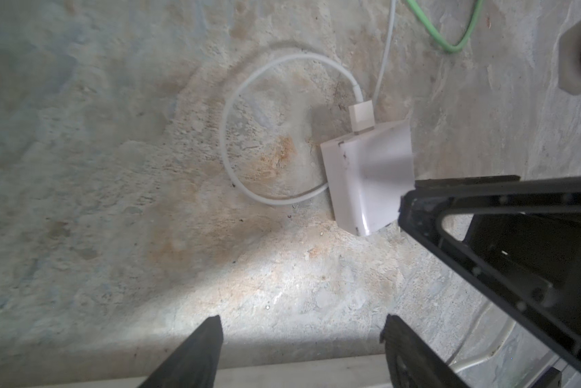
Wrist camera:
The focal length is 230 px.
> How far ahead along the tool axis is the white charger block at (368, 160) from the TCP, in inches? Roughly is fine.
2 inches in the pointing direction.
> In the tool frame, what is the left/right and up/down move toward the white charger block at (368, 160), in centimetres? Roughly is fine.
You'd move 3 centimetres right and 5 centimetres up.
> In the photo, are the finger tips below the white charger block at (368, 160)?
Yes.
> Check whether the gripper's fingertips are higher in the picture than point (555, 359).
Yes.
